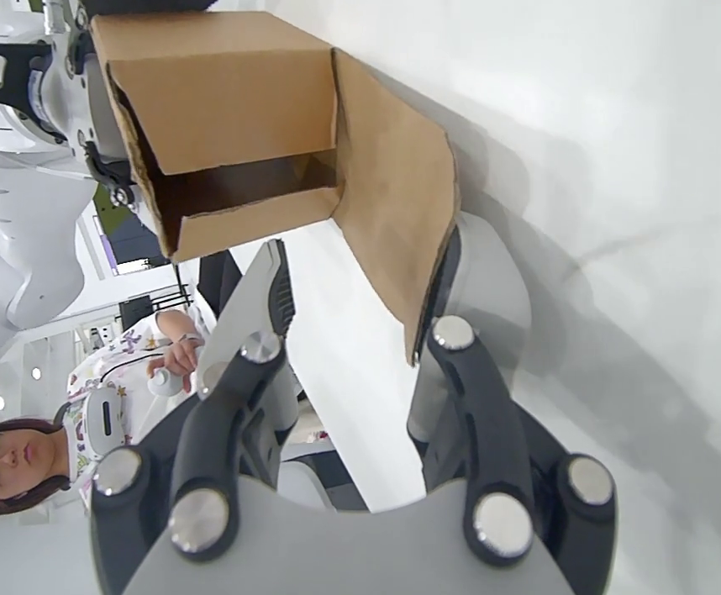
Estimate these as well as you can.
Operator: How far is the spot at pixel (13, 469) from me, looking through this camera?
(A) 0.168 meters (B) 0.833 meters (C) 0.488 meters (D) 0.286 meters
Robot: (B) 0.833 meters
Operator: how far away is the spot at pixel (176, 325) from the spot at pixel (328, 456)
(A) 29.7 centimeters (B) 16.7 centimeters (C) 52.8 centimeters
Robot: (C) 52.8 centimeters
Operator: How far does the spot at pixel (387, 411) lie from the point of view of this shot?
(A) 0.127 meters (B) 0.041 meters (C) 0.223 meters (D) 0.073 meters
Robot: (C) 0.223 meters
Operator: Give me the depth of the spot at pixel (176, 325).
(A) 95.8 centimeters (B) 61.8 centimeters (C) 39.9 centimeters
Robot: (A) 95.8 centimeters
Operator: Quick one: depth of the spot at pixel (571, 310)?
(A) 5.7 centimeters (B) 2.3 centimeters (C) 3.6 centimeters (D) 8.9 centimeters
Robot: (D) 8.9 centimeters
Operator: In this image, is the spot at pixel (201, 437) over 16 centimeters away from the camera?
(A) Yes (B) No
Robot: (B) No
